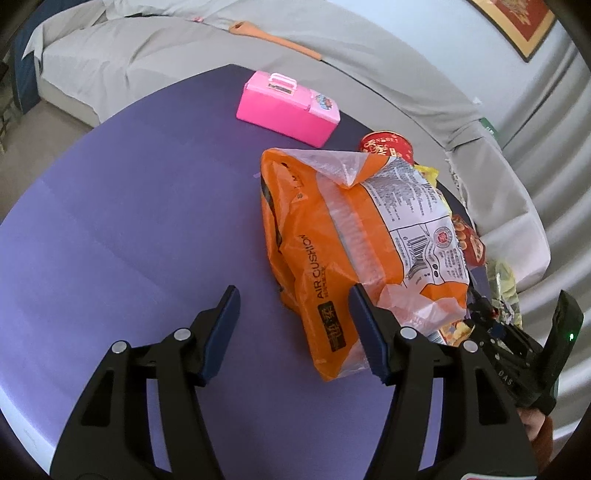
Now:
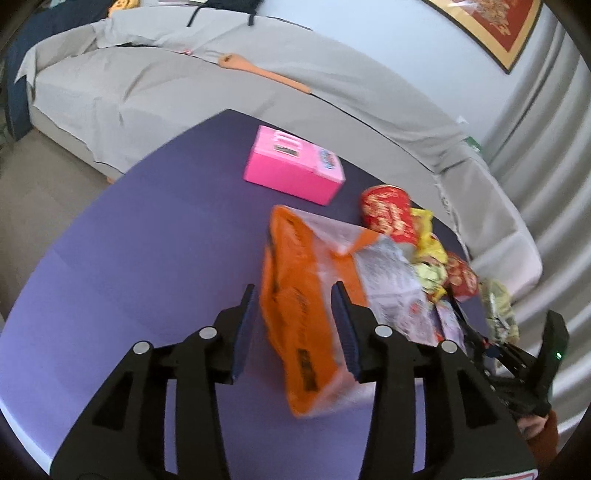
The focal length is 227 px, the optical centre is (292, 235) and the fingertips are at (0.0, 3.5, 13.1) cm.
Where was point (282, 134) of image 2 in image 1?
[277, 75]
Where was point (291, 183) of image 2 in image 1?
[285, 123]
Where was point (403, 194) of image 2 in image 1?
[404, 142]
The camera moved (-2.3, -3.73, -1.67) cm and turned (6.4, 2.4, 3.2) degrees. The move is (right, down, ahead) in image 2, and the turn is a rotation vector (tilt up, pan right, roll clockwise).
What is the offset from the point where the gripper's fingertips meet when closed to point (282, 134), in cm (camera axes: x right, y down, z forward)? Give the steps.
Same point in image 1: (277, 75)
Lens distortion: too large to triangulate
Depth ≈ 25.1 cm
Right of the camera ≈ -1.3 cm
Down from the camera ≈ -12.0 cm
From the fingertips = (right, down, depth) − fingertips = (-1.3, -12.0, 25.1) − (0.0, 3.5, 13.1) = (-1.3, -15.5, 12.0) cm
Would the fingertips close on that exact spot? no
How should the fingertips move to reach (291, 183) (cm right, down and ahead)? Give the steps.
Same point in image 1: (285, 123)
Lens distortion: too large to triangulate
Depth ≈ 25.6 cm
Right of the camera ≈ -0.2 cm
Down from the camera ≈ -6.0 cm
From the fingertips = (right, down, depth) − fingertips = (-0.2, -6.0, 25.6) − (0.0, 3.5, 13.1) = (-0.2, -9.5, 12.5) cm
Would the fingertips close on that exact spot? no
